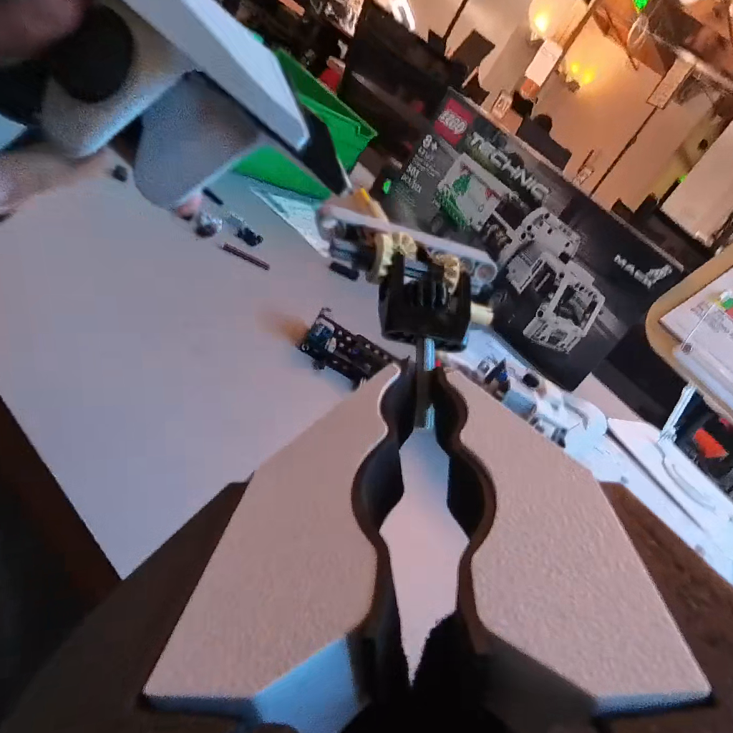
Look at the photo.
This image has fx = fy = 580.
Q: Depth ordering question: point (200, 699) in front of the grey beam at (441, 247) relative to the camera?
A: yes
Q: The Lego set box at (525, 236): more than 2000 mm from the lens or not?
A: no
Q: How far from the camera would you say point (436, 633) is in millimeters?
A: Maybe 251 mm.
Q: Checking: how far is point (330, 422) from my camera right now in millimeters?
A: About 111 mm from the camera.
Q: Which one is less deep in the scene, point (466, 251) or point (615, 361)?
A: Point (466, 251), I think.
Q: Seen from the camera, which is farther off, point (169, 517) or point (537, 608)?
A: It's point (169, 517).
